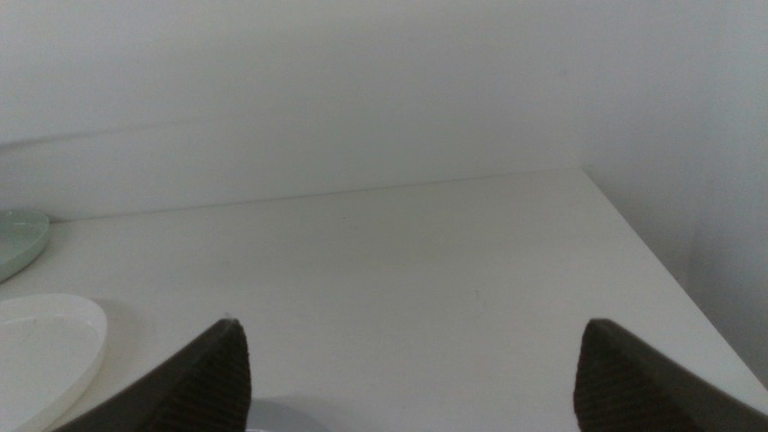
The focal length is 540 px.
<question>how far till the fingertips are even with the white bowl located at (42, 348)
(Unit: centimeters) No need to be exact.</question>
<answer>Approx. 26 cm.</answer>
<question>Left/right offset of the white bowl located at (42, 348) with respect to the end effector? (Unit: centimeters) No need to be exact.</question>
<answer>Probably 28 cm to the left.</answer>
